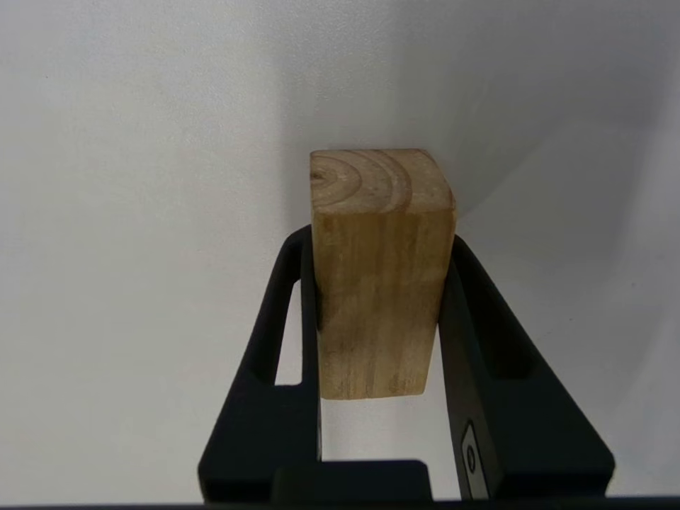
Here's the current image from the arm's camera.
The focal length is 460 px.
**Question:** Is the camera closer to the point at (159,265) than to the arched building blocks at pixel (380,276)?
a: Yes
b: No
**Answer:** b

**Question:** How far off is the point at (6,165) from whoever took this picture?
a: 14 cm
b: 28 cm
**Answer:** a

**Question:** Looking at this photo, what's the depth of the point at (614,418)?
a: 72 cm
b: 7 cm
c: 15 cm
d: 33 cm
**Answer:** c

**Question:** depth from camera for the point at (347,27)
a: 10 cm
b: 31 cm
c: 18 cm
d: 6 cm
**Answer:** a

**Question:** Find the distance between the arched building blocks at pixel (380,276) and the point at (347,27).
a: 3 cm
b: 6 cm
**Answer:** b

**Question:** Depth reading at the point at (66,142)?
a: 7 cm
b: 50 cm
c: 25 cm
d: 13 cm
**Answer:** d

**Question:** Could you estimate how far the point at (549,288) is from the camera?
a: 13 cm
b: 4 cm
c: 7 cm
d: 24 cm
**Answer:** a

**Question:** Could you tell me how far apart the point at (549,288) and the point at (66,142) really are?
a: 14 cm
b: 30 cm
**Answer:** a

